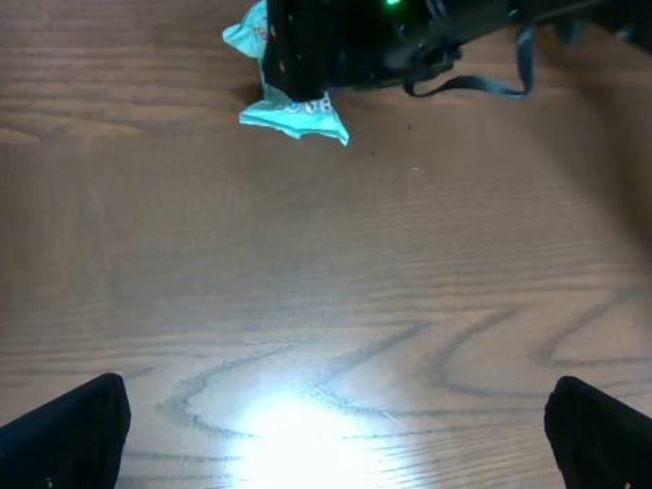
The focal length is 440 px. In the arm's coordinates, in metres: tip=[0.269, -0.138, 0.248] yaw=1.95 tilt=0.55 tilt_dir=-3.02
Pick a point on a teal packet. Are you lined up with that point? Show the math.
Teal packet: at (309, 117)
Going straight down, the gripper lands at: (283, 311)
Offset right in the image ~ 0.014 m
Offset up in the image ~ 0.143 m
Image right, in the arm's axes = (cos(yaw), sin(yaw)) = (cos(1.95), sin(1.95)) = (-0.370, 0.929)
Image up, in the arm's axes = (-sin(yaw), cos(yaw)) = (-0.929, -0.370)
Move = offset right * image right + offset up * image up = 0.014 * (-0.370, 0.929) + 0.143 * (-0.929, -0.370) = (-0.138, -0.040) m
Goal = tip + move = (0.269, -0.138) + (-0.138, -0.040) = (0.131, -0.178) m
Distance to move = sqrt((-0.138)**2 + (-0.040)**2) = 0.144 m
Lined up (within 0.02 m)? 0.144 >= 0.02, so no
